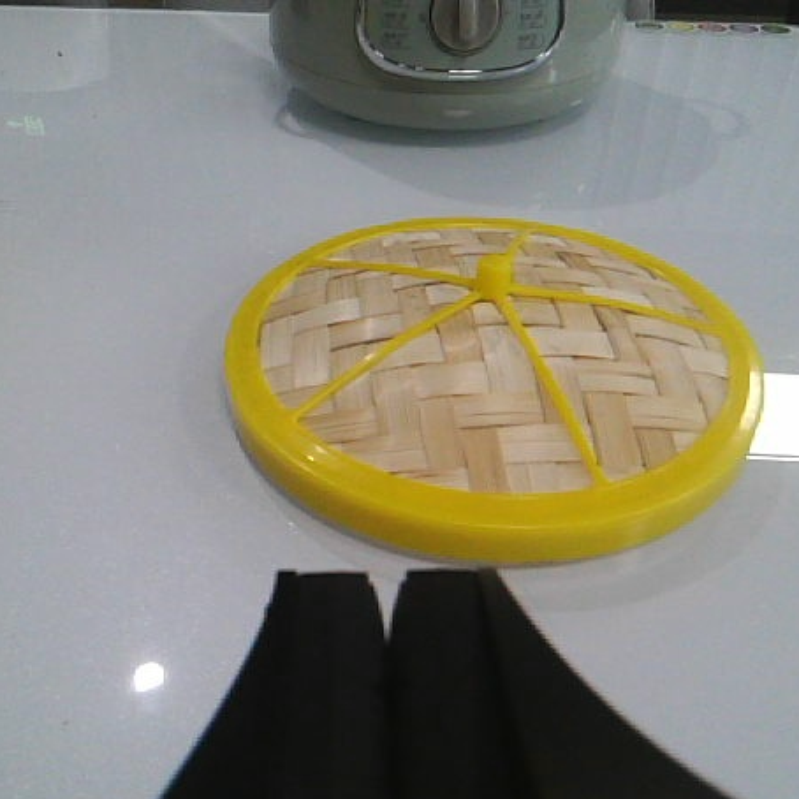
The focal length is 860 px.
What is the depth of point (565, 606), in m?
0.282
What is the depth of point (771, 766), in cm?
24.1
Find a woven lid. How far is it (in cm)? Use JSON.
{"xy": [502, 391], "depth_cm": 31.8}
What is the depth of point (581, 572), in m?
0.294
